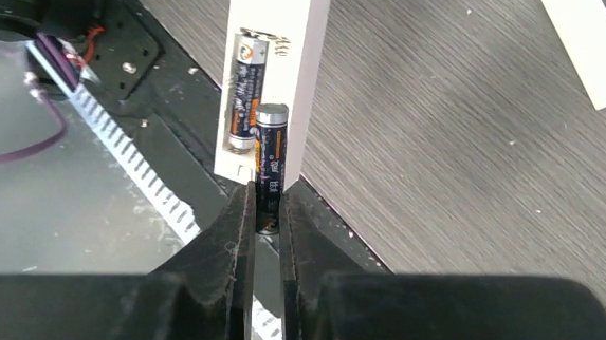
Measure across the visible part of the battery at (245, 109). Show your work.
Real size ≈ 4.3 cm
Edge pixels: (242, 152), (252, 36)
Apparent size = √((252 - 242)² + (152 - 36)²) = 116 px
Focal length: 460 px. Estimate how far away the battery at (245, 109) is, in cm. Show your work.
Distance from the camera = focal length × real size / apparent size = 460 × 4.3 / 116 = 17.1 cm
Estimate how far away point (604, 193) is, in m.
0.292
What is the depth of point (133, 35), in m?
0.418
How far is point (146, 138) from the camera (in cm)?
42.8
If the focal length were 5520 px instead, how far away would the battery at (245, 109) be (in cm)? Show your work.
Distance from the camera = focal length × real size / apparent size = 5520 × 4.3 / 116 = 204.6 cm
